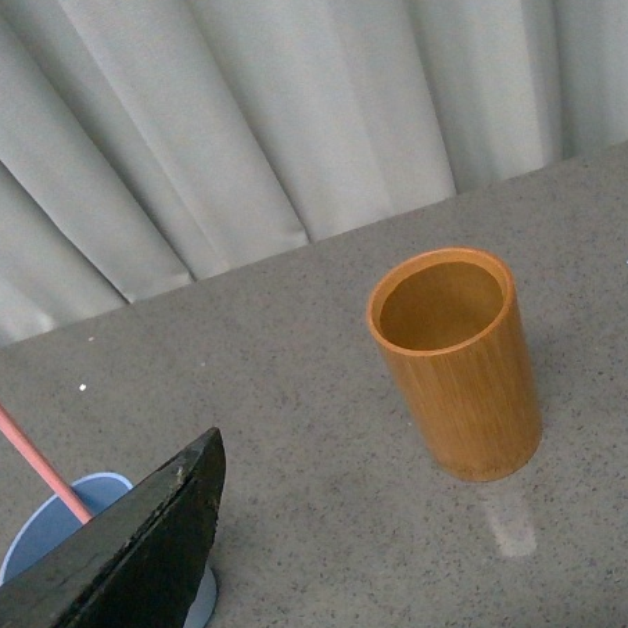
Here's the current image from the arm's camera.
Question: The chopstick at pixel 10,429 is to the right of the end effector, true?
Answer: no

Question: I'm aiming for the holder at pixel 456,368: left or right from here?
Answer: right

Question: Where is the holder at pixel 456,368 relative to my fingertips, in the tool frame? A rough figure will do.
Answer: 24 millimeters right, 94 millimeters down and 157 millimeters forward

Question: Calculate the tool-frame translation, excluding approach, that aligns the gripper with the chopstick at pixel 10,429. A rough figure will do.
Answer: 213 millimeters left and 128 millimeters down

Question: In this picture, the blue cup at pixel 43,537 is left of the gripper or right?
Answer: left

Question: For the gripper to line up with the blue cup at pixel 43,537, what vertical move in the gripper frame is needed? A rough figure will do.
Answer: 186 millimeters down

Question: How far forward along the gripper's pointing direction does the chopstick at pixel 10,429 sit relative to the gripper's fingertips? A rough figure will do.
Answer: 147 millimeters

